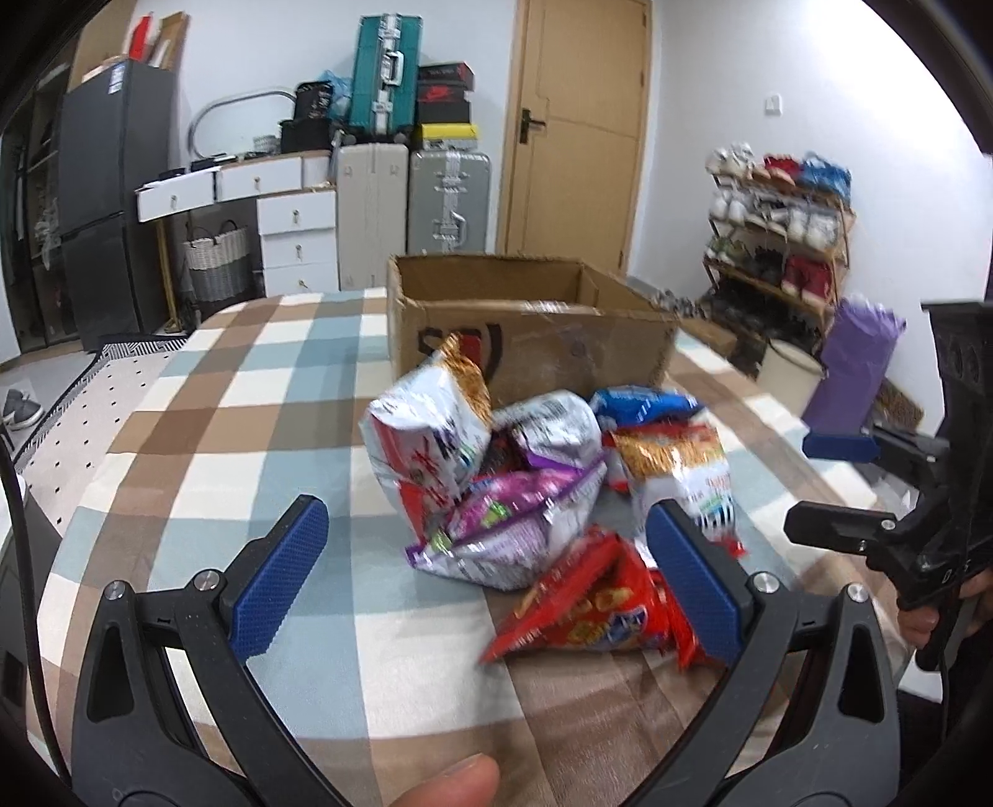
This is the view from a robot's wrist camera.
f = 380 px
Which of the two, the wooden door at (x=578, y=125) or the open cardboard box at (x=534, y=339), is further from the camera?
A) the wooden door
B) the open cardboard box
A
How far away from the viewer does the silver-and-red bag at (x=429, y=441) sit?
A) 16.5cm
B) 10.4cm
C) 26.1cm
A
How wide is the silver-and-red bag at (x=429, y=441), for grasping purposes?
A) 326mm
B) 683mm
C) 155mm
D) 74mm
D
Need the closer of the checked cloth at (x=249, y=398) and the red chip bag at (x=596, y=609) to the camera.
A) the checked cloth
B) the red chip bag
B
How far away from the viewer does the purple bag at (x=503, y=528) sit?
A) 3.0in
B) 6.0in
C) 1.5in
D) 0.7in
B
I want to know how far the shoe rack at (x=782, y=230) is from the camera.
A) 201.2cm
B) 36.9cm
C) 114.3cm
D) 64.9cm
C
